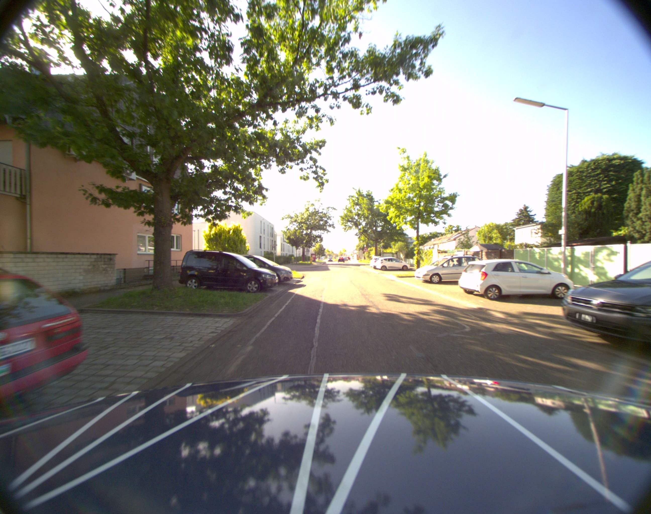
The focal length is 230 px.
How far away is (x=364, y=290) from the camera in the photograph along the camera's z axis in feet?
36.7

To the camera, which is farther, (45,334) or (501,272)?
(501,272)

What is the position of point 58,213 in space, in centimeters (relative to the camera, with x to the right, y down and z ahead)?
(-1162, -198, 989)

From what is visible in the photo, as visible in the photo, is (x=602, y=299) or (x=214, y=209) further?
(x=214, y=209)

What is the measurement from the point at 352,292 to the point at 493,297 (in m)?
5.38

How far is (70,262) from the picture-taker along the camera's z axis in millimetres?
7780

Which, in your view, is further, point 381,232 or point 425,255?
point 381,232

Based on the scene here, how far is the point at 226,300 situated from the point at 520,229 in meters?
43.6

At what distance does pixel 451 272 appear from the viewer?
1343 cm

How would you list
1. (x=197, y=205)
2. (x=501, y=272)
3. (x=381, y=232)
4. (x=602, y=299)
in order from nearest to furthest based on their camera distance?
(x=602, y=299) → (x=197, y=205) → (x=501, y=272) → (x=381, y=232)

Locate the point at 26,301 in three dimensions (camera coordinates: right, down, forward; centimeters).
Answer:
(-319, 45, 243)

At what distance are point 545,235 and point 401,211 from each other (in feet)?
29.8

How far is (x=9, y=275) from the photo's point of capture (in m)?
6.25

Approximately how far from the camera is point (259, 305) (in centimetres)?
789

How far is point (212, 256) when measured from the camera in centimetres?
1016

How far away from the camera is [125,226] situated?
1328 cm

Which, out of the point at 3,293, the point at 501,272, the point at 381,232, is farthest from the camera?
the point at 381,232

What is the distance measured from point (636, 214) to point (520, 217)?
70801 mm

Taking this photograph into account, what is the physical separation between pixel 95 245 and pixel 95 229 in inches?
31.8

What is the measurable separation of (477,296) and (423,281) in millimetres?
5385

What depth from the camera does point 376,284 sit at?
1348 cm

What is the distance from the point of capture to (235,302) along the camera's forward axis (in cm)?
791

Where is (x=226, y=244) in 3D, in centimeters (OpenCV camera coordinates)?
(-911, -133, 2071)
